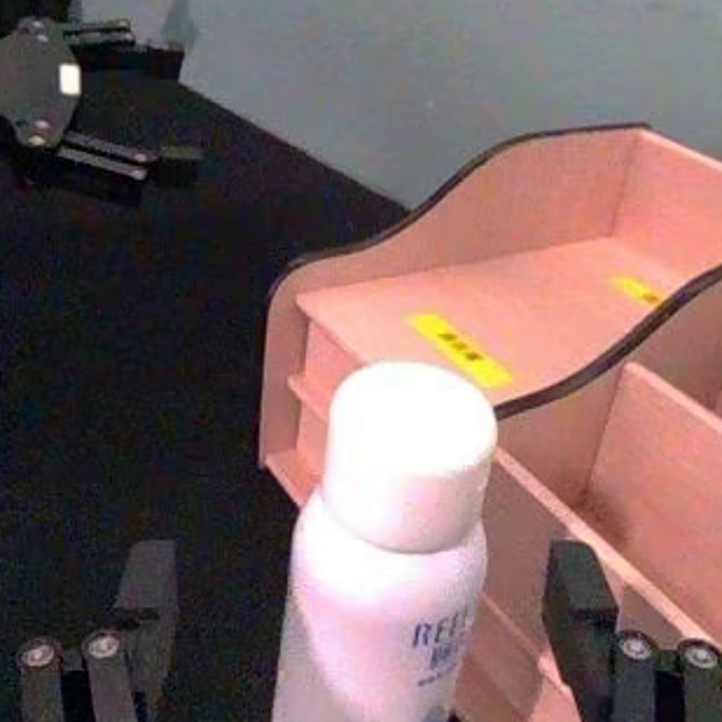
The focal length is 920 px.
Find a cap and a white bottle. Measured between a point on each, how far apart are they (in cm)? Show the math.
Cap: at (410, 440), depth ≈ 18.1 cm
White bottle: at (389, 536), depth ≈ 18.6 cm
Difference across the image ≈ 2.1 cm
Depth difference = 18.6 - 18.1 = 0.5 cm
Straight-line distance = sqrt(difference across the image^2 + depth difference^2) = sqrt(2.1^2 + 0.5^2) = 2.2 cm
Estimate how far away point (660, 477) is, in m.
0.287
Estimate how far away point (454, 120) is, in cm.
61.0
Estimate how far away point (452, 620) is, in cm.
19.5
